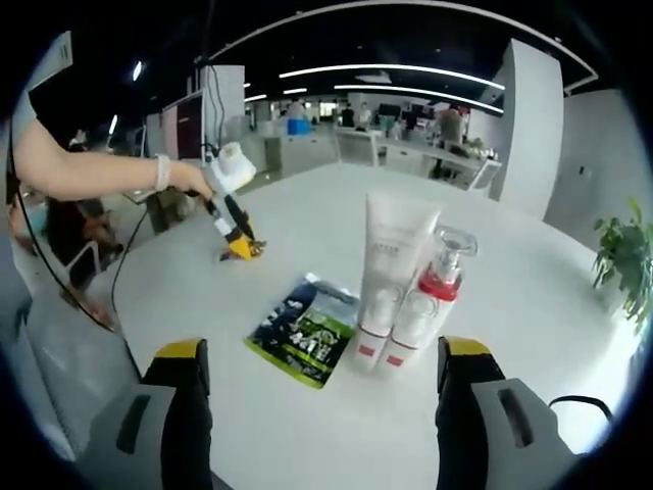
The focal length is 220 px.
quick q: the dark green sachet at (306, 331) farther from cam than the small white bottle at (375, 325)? Yes.
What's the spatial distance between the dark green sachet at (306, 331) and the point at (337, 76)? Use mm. About 5232 millimeters.
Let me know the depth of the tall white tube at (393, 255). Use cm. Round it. About 18 centimeters.
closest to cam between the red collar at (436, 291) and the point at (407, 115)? The red collar at (436, 291).
